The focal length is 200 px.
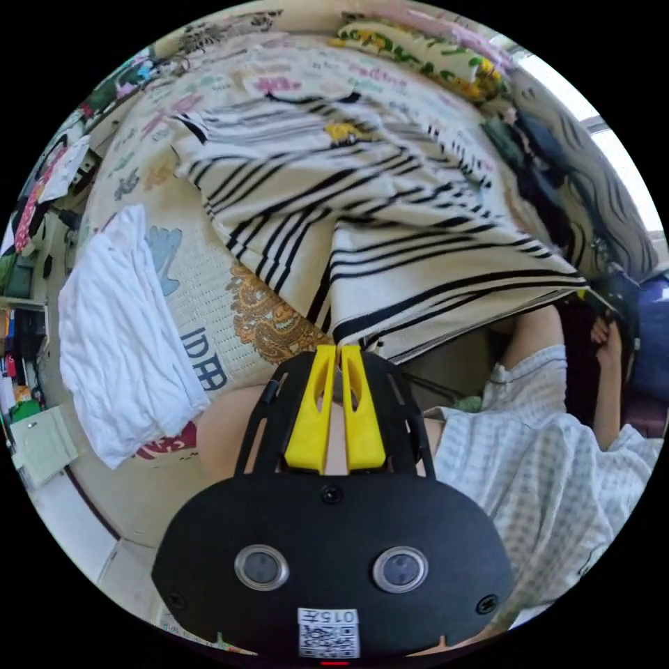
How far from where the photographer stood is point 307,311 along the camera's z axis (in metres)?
0.269

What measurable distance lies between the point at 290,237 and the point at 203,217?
0.158 metres

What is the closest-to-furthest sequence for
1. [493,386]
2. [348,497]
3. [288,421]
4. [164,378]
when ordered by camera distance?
[348,497], [288,421], [164,378], [493,386]

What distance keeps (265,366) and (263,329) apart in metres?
0.052

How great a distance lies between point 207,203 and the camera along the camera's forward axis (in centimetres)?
22.8

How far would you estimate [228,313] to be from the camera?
0.829 feet

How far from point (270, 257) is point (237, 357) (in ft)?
0.491

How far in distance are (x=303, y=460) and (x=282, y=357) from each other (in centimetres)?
22.4

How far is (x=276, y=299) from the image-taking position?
26.9 centimetres

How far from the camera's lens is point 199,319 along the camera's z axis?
24.2cm

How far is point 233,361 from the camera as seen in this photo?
0.259 m

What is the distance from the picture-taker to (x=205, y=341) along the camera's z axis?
246 millimetres

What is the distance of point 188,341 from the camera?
0.240m

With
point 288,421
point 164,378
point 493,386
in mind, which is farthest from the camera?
point 493,386

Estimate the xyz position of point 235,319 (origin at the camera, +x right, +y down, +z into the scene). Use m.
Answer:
(-0.144, -0.031, 0.256)

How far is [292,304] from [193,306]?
0.490ft

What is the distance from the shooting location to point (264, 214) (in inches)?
9.35

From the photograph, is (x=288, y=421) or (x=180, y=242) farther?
(x=180, y=242)

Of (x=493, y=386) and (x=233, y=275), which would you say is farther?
(x=493, y=386)

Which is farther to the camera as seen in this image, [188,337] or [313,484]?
[188,337]

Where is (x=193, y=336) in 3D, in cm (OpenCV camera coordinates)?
(-20.8, -0.6, 24.1)

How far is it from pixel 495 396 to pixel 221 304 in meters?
0.563

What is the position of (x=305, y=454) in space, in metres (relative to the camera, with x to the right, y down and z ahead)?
(-0.011, 0.040, 0.063)
